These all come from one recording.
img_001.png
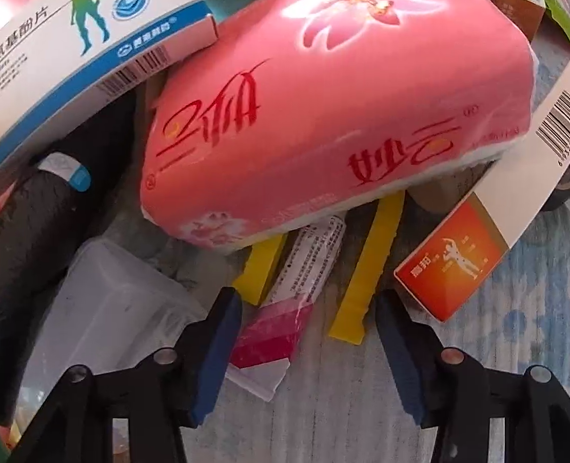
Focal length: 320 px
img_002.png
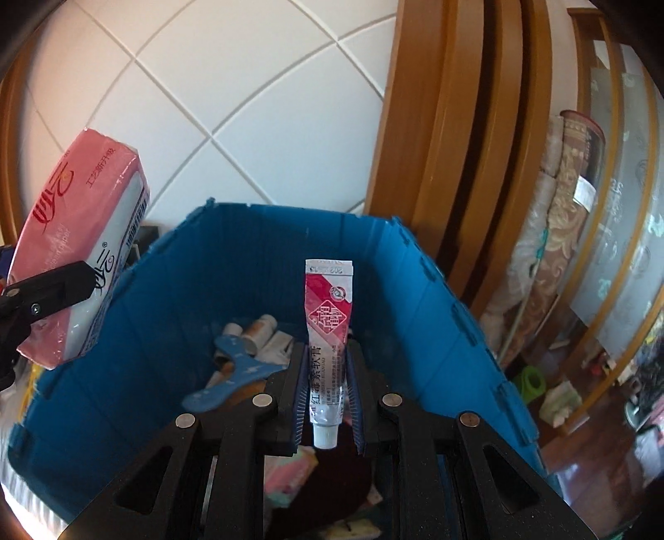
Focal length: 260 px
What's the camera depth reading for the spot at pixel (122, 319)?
19.7 centimeters
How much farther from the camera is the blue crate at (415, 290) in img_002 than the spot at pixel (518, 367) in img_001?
25.0 centimeters
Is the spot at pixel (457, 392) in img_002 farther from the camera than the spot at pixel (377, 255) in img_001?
Yes
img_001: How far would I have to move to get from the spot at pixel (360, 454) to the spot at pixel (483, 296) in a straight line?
8.5 centimeters
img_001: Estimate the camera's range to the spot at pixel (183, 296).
12.6 centimeters
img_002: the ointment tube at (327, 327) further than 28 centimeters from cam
No
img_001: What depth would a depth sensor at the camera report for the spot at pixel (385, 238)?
12.0 centimeters
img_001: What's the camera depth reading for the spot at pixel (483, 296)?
11.7 centimeters
